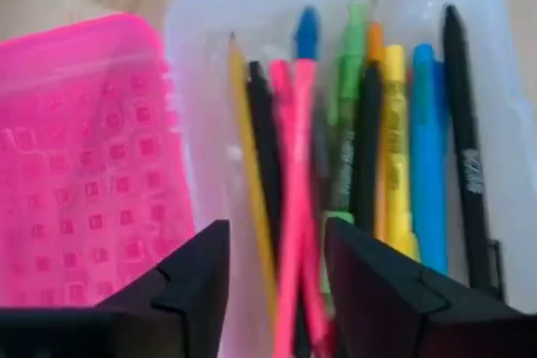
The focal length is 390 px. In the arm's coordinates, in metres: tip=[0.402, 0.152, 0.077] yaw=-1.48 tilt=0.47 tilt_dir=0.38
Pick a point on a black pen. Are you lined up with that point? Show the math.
Black pen: at (483, 267)
Where the gripper would land: (288, 229)
Offset right in the picture ≈ 0.081 m
Offset up in the picture ≈ -0.016 m
Picture right, in the arm's axes = (cos(yaw), sin(yaw)) = (cos(-1.48), sin(-1.48)) = (0.091, -0.996)
Picture up, in the arm's axes = (-sin(yaw), cos(yaw)) = (0.996, 0.091)
Move = offset right × picture right + offset up × picture up = 0.081 × (0.091, -0.996) + (-0.016) × (0.996, 0.091) = (-0.009, -0.082) m
Target = tip + move = (0.402, 0.152) + (-0.009, -0.082) = (0.393, 0.070) m
Distance to move = √((-0.009)² + (-0.082)²) = 0.082 m
Lined up (within 0.02 m)? 0.082 ≥ 0.02, so no
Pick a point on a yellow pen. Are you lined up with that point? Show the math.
Yellow pen: at (237, 64)
Where the gripper would land: (288, 229)
Offset right in the picture ≈ -0.022 m
Offset up in the picture ≈ 0.076 m
Picture right, in the arm's axes = (cos(yaw), sin(yaw)) = (cos(-1.48), sin(-1.48)) = (0.091, -0.996)
Picture up, in the arm's axes = (-sin(yaw), cos(yaw)) = (0.996, 0.091)
Move = offset right × picture right + offset up × picture up = -0.022 × (0.091, -0.996) + 0.076 × (0.996, 0.091) = (0.074, 0.029) m
Target = tip + move = (0.402, 0.152) + (0.074, 0.029) = (0.476, 0.181) m
Distance to move = √(0.074² + 0.029²) = 0.079 m
Lined up (within 0.02 m)? 0.079 ≥ 0.02, so no
